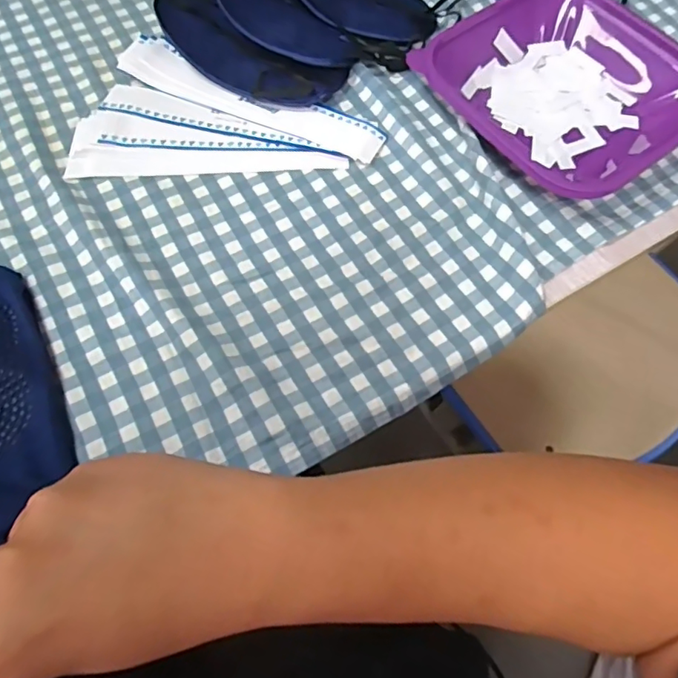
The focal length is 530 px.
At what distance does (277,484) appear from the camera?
23.1cm

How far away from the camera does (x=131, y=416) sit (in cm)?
33.0

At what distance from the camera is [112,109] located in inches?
15.71

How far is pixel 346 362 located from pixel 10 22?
418 mm

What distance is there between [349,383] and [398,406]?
1.33 inches

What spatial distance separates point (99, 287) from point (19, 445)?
107 millimetres

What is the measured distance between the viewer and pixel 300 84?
395mm

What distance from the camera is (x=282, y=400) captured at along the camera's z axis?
0.33m

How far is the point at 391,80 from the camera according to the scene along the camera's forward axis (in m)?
0.42

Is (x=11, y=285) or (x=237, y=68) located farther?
(x=237, y=68)

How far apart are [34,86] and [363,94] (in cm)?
27.3

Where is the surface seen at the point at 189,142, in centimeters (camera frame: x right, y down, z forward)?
(-11.7, -15.5, 39.2)

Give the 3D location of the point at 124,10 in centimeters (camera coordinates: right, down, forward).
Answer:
(-19.5, -29.8, 43.4)

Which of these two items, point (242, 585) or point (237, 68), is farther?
point (237, 68)

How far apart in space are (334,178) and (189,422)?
0.666 ft

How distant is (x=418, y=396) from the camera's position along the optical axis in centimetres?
34.6

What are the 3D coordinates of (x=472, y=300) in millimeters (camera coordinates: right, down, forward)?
(90, -28, 362)

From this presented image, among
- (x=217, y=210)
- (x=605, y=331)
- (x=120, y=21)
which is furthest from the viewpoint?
(x=605, y=331)

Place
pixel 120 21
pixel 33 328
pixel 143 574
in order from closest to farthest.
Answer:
pixel 143 574, pixel 33 328, pixel 120 21

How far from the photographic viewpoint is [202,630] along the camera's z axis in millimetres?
221

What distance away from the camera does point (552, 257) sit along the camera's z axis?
1.232ft

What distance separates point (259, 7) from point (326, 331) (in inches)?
10.91

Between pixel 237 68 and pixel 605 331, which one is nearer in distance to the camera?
pixel 237 68
